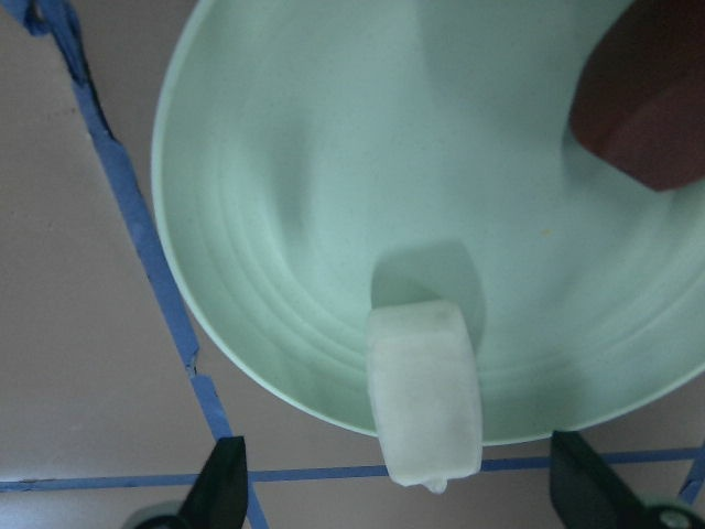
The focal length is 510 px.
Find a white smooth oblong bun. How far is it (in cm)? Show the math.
Location: (423, 391)
Edge pixels: (413, 303), (436, 492)
Size in pixels = sqrt((436 - 413)^2 + (492 - 303)^2) = 190 px
Actual size ≈ 6.6 cm
Depth = focal length * actual size / size in pixels = 510 * 6.6 / 190 = 17.7 cm
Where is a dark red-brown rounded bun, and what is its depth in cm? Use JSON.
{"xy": [643, 98], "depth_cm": 11.4}
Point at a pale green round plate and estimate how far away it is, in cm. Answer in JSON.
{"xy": [308, 164], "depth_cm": 15.3}
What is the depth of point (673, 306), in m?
0.18
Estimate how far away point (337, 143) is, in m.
0.15
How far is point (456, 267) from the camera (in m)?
0.18
